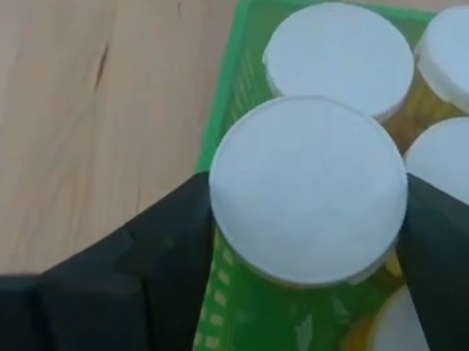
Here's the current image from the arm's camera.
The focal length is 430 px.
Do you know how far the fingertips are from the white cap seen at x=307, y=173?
It's 16 mm.
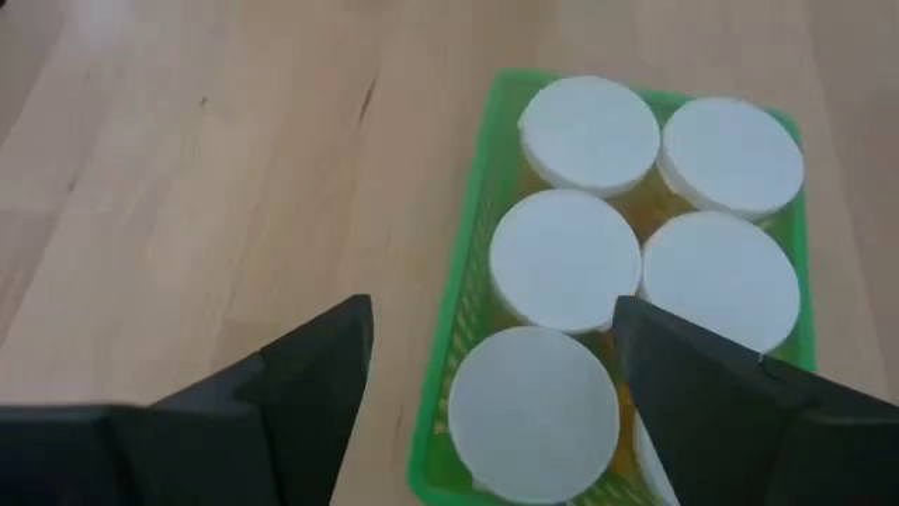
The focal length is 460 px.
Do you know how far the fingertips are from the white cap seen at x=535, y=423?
It's 31 mm.
